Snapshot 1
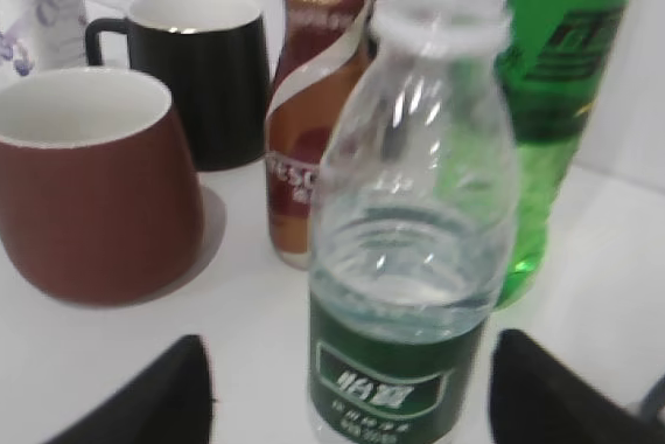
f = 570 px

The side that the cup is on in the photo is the left.
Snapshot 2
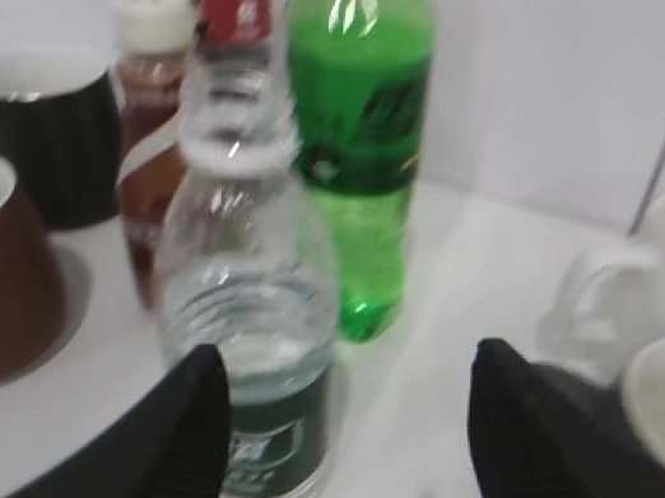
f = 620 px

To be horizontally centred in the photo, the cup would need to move right.
